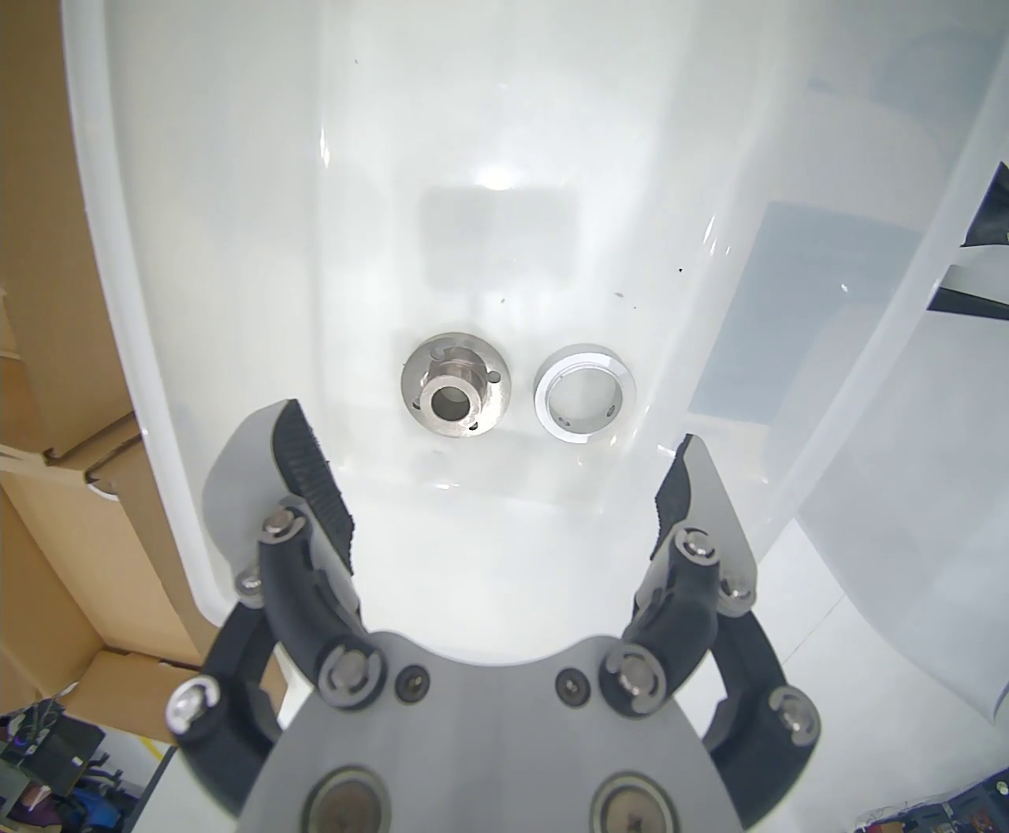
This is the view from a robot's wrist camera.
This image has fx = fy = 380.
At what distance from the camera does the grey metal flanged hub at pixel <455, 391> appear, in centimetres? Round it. Roughly 18 cm.
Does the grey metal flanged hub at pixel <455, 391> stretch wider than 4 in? No
